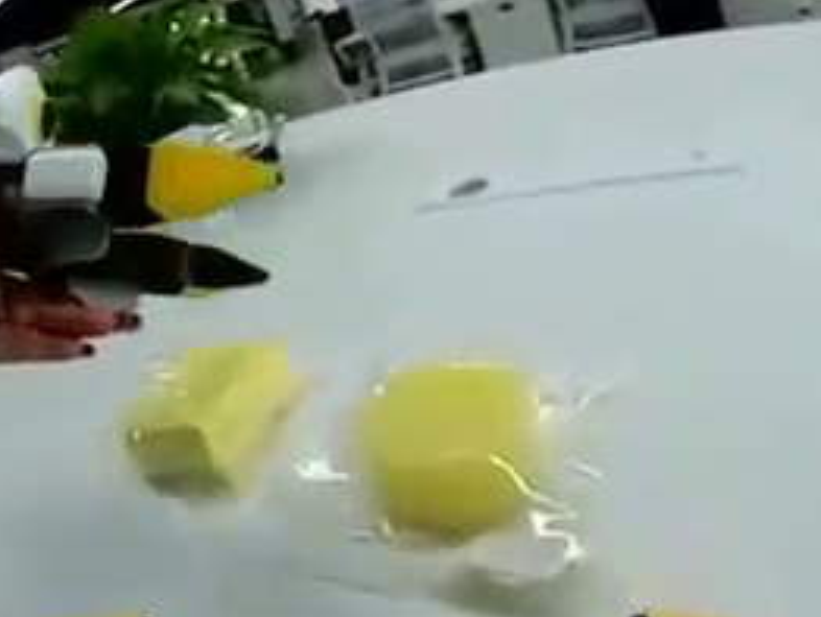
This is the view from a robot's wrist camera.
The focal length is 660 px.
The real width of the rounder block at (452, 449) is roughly 3.1 inches.
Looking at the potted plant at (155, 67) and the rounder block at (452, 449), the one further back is the potted plant.
